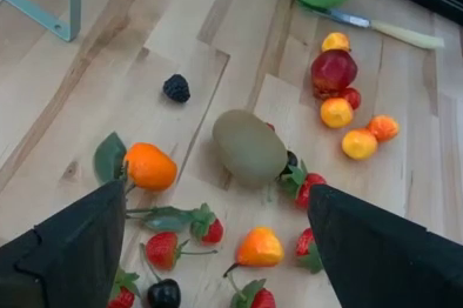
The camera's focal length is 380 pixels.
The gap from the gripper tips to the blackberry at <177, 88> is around 26 centimeters.
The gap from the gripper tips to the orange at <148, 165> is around 18 centimeters.
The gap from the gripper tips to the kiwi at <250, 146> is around 21 centimeters.
